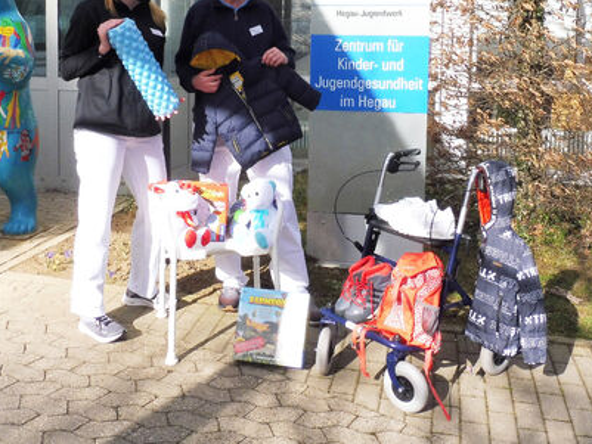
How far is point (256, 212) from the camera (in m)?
3.350
